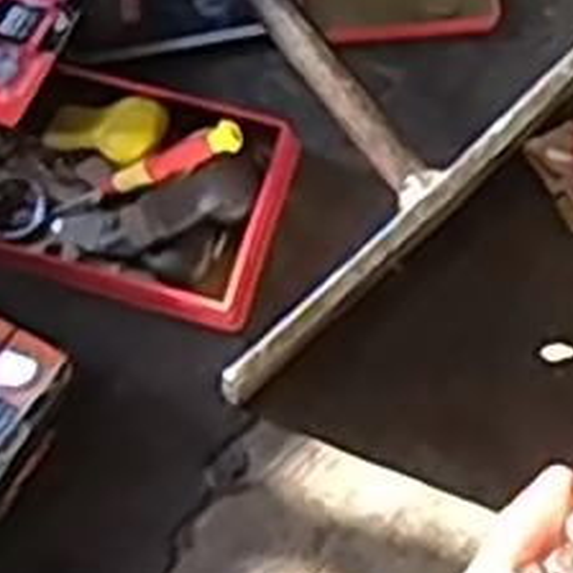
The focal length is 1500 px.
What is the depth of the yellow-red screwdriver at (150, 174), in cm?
69.9
